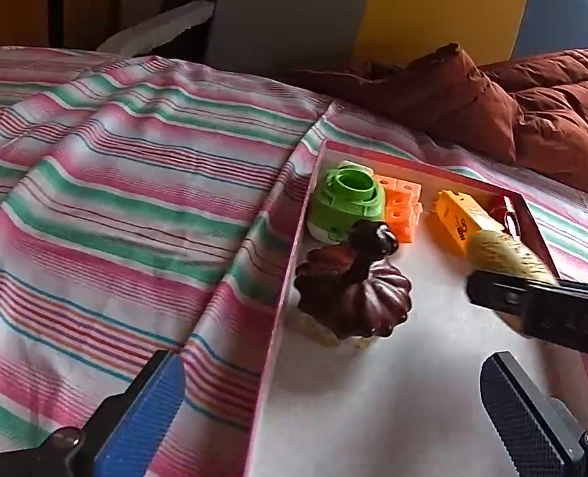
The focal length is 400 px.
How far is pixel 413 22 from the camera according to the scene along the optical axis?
831mm

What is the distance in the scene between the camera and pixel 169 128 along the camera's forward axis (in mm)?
368

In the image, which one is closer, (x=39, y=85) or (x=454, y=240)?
(x=454, y=240)

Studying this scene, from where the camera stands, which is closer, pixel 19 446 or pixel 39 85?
pixel 19 446

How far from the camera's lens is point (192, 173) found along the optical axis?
1.047ft

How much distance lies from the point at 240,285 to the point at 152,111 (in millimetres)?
249

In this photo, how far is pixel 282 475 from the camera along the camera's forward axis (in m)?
0.16

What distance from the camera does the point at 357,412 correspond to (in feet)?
0.61

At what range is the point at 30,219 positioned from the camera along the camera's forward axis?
253 mm

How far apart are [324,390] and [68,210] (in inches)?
8.83

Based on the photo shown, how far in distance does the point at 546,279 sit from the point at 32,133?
0.45m

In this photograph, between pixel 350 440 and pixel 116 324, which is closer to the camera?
pixel 350 440

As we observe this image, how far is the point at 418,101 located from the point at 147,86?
1.024 ft

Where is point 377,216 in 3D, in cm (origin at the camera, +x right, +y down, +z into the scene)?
(5.4, -1.5, 25.5)

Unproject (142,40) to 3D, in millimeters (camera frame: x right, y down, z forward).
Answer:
(-293, -372, 654)

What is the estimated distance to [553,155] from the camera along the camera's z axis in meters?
0.41

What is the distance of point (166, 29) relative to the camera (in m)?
0.72
